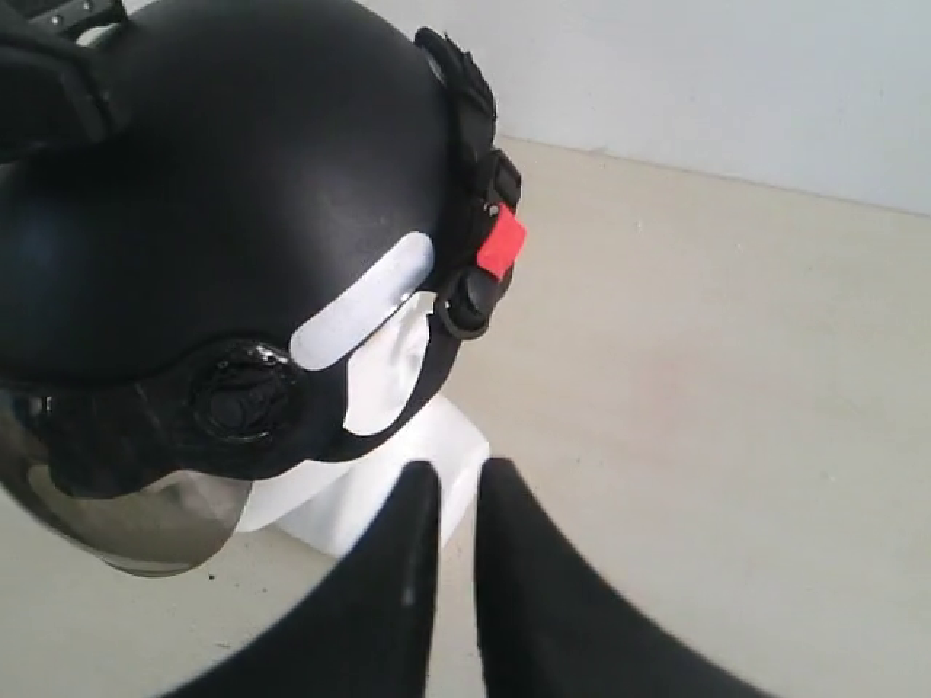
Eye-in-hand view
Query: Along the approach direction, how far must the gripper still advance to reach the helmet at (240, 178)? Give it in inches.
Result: 5.8 in
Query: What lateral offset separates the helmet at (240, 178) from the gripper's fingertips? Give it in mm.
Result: Left: 74 mm
